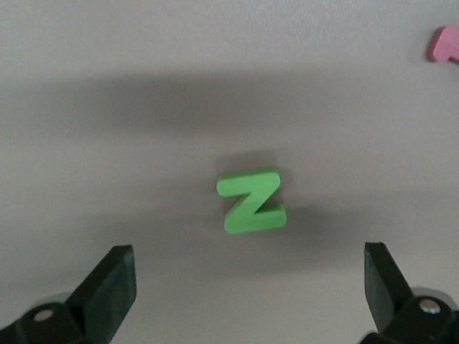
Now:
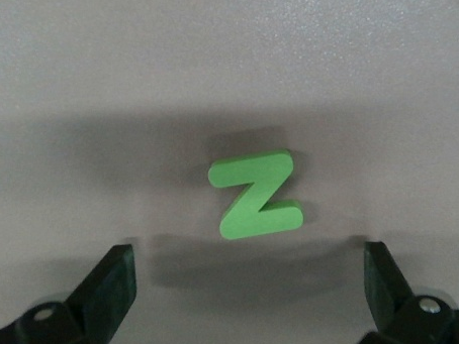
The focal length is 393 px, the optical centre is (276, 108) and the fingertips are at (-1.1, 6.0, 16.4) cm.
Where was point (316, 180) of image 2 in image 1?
[298, 192]
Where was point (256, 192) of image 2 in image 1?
[252, 199]
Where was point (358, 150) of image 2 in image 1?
[330, 170]
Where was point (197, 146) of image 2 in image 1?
[207, 162]
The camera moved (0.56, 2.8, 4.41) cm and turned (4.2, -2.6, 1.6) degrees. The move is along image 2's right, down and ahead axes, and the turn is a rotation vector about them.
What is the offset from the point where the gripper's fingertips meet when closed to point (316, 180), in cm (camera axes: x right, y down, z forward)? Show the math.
Match in image 1: (298, 192)
Lens distortion: small
Without the rotation = (298, 192) rotated by (-4.2, 2.6, -1.6) degrees = (319, 222)
Shift in y = 222 - 180 = 42 px
Pixels from centre = 222 - 108 = 114 px
Depth = (focal length * move down - pixels from centre * move ahead) / shift = (393 * 2.8 - 114 * 4.41) / 42 = (1100.4 - 502.74) / 42 = 597.66 / 42 = 14.2 cm
Right of the camera = (x - centre x) * depth / focal length = (316 - 276) * 14.2 / 393 = 1.4 cm
Down from the camera = (y - centre y) * depth / focal length = (180 - 108) * 14.2 / 393 = 2.6 cm
From the fingertips = (right, down, depth) - fingertips = (1.4, 2.6, 14.2) - (-1.1, 6.0, 16.4) = (2.5, -3.4, -2.2) cm
Between the fingers? no
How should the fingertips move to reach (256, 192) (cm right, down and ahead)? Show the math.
Match in image 1: (252, 199)
Lens distortion: small
Without the rotation = (252, 199) rotated by (-4.2, 2.6, -1.6) degrees = (273, 230)
Shift in y = 230 - 192 = 38 px
Pixels from centre = 230 - 108 = 122 px
Depth = (focal length * move down - pixels from centre * move ahead) / shift = (393 * 2.8 - 122 * 4.41) / 38 = (1100.4 - 538.02) / 38 = 562.38 / 38 = 14.8 cm
Right of the camera = (x - centre x) * depth / focal length = (256 - 276) * 14.8 / 393 = -0.8 cm
Down from the camera = (y - centre y) * depth / focal length = (192 - 108) * 14.8 / 393 = 3.2 cm
From the fingertips = (right, down, depth) - fingertips = (-0.8, 3.2, 14.8) - (-1.1, 6.0, 16.4) = (0.3, -2.8, -1.6) cm
Between the fingers? no
